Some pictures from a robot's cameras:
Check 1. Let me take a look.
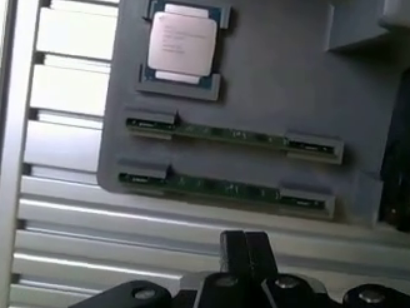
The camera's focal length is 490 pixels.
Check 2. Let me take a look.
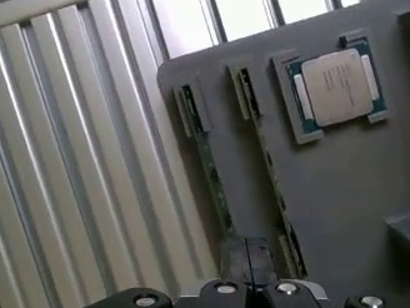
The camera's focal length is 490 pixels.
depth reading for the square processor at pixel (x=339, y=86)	304 mm.
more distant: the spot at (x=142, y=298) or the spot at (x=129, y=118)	The spot at (x=129, y=118).
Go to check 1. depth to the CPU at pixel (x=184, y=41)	316 mm.
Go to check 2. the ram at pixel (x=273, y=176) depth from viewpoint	305 mm.
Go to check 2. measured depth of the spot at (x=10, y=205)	338 mm.
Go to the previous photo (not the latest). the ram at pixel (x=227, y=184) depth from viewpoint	335 mm.
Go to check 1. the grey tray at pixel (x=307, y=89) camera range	333 mm.
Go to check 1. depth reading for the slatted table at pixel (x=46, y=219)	358 mm.
